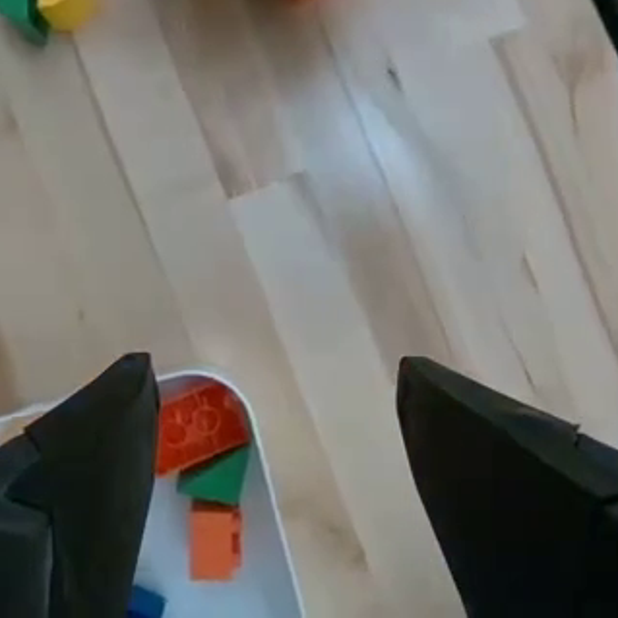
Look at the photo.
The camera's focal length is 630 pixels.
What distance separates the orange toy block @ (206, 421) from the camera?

Maybe 29.7 cm.

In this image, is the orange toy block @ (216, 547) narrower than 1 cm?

no

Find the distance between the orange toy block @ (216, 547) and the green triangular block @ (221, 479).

~3.1 cm

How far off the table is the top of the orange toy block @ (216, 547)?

Its top is 3.4 cm up.

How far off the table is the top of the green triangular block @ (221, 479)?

Its top is 3.1 cm up.

